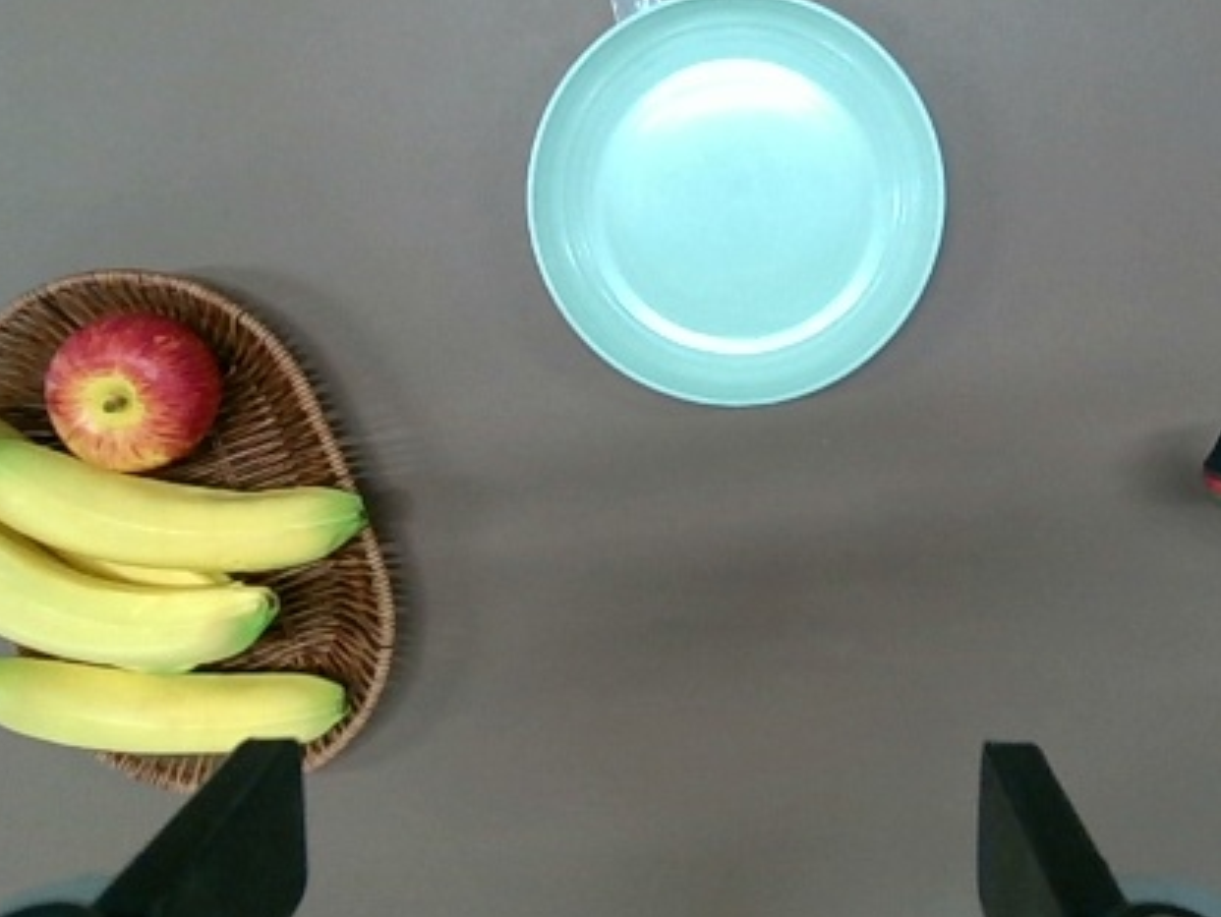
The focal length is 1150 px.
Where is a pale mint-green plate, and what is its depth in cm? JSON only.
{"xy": [738, 166], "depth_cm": 55.8}
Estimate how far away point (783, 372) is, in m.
0.562
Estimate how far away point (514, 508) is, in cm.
59.4
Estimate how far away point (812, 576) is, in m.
0.591
